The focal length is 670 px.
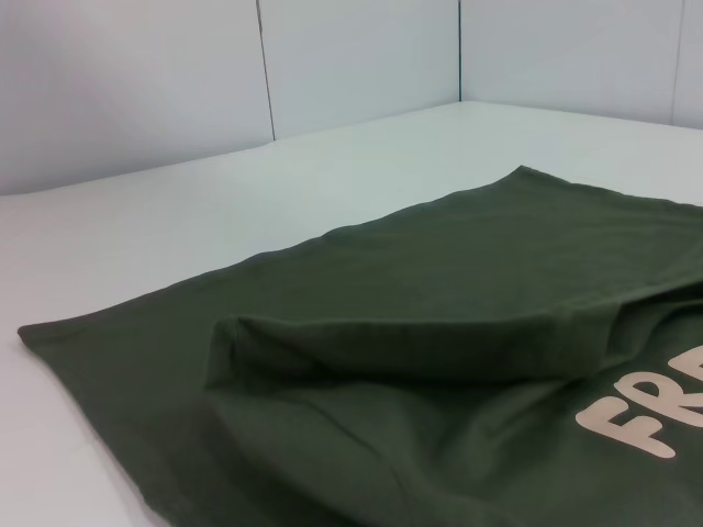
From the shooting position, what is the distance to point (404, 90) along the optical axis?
3.683ft

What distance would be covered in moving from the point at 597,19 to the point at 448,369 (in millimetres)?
785

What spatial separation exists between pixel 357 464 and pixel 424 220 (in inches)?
14.14

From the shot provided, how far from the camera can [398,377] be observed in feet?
1.218

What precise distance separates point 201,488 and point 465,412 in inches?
5.25

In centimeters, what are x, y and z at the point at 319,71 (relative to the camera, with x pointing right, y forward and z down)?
(-3.8, 101.9, -29.9)

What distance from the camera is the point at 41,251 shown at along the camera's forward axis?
0.631 meters

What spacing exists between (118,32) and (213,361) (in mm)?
597

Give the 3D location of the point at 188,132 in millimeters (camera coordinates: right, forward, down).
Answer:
(-214, 924, -188)

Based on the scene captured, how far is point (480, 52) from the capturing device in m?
1.140

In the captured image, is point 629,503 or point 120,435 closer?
point 629,503

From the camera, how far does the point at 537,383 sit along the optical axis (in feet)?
1.169

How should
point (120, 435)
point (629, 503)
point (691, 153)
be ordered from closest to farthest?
point (629, 503), point (120, 435), point (691, 153)

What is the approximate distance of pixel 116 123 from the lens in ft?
2.853

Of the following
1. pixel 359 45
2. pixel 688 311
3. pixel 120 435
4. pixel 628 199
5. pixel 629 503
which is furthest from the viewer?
pixel 359 45

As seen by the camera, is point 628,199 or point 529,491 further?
point 628,199

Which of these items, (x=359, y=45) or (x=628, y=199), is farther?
(x=359, y=45)

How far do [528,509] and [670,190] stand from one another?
0.485m

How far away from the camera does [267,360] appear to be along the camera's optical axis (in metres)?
0.384

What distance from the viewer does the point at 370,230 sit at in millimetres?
612

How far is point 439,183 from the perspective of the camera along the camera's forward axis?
28.92 inches

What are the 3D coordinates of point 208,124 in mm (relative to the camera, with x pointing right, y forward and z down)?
(-189, 938, -201)

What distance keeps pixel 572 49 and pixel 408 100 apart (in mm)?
268
